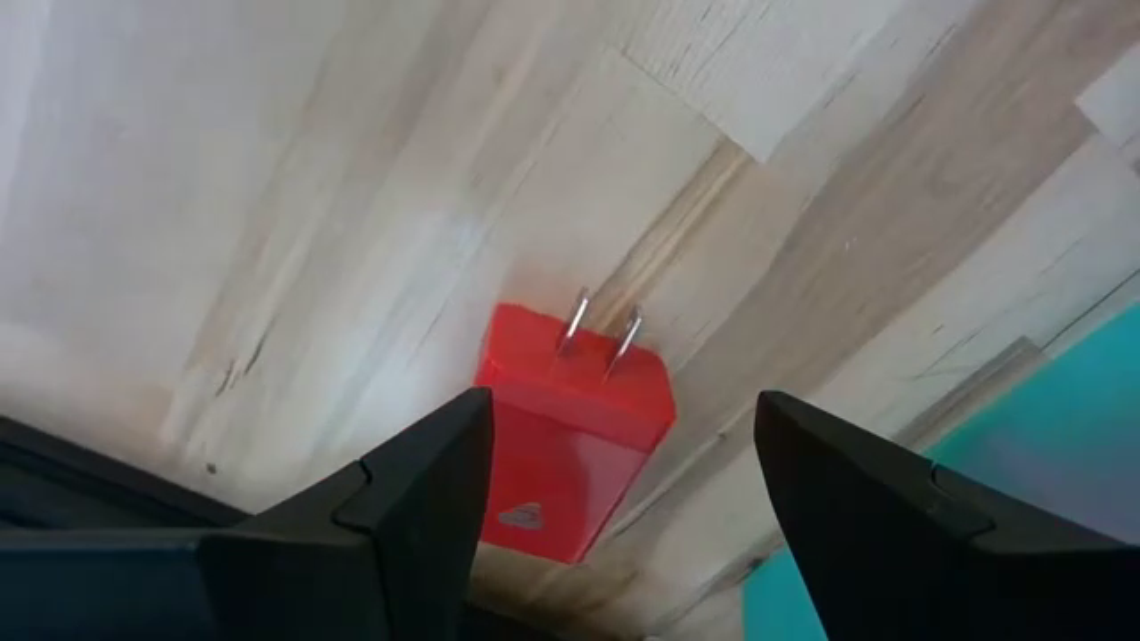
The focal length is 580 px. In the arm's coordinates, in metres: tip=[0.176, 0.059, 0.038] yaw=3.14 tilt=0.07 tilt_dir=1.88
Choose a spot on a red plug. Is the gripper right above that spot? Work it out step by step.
Red plug: pixel (574, 428)
Going straight down, the gripper lands at: (611, 333)
Error right in the picture: about -0.010 m
Error up in the picture: about -0.013 m
Picture right, in the arm's axes = (cos(yaw), sin(yaw)) = (cos(3.14), sin(3.14)) = (-1.000, 0.002)
Picture up, in the arm's axes = (-sin(yaw), cos(yaw)) = (-0.002, -1.000)
Move = error right * picture right + error up * picture up = -0.010 * (-1.000, 0.002) + (-0.013) * (-0.002, -1.000) = (0.010, 0.013) m
New position = tip + move = (0.176, 0.059) + (0.010, 0.013) = (0.186, 0.072) m
Length of the move = sqrt(0.010^2 + 0.013^2) = 0.016 m
Lined up (within 0.02 m)? 0.016 < 0.02, so yes
